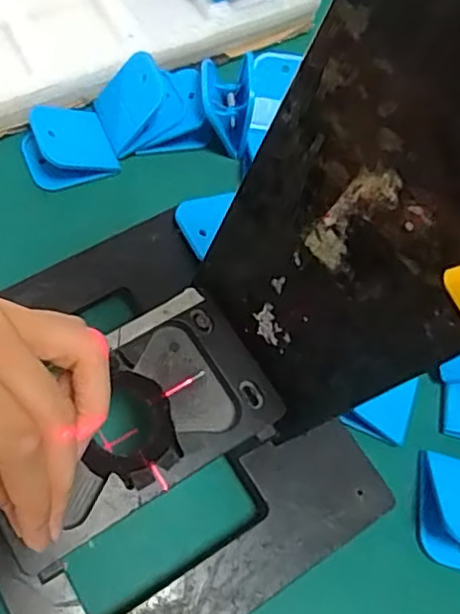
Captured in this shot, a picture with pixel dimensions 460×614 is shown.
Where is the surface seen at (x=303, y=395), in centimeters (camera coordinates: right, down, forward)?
(2.9, 3.7, 27.5)

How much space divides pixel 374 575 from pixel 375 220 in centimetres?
20.9

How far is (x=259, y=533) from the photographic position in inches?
12.19

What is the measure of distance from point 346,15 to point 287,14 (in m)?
0.322

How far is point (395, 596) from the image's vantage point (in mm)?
326

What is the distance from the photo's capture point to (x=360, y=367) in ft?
0.754

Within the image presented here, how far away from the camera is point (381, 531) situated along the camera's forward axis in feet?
1.076

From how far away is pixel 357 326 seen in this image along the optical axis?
8.61 inches

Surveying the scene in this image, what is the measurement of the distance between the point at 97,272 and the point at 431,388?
0.675 feet

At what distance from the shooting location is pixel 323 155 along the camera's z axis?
19.0 cm

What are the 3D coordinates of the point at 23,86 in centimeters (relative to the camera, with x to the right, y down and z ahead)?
(-13.1, -13.9, 36.3)

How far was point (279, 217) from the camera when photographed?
0.226 m

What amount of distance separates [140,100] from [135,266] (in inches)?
4.40

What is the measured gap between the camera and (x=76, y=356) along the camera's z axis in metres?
0.225

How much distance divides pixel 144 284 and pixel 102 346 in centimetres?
11.5

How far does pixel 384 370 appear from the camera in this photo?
0.719ft

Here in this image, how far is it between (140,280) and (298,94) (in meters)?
0.178

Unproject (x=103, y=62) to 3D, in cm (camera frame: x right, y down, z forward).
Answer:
(-8.5, -16.1, 38.8)
